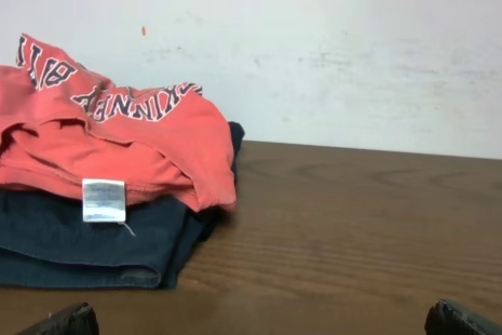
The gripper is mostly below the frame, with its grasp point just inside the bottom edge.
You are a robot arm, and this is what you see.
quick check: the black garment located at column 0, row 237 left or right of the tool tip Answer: The answer is left.
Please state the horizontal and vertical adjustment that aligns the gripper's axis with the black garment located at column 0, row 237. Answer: It's 8.0 in left and 2.9 in down in the gripper's frame.
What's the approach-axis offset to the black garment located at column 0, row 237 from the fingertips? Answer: That'd be 6.1 in.
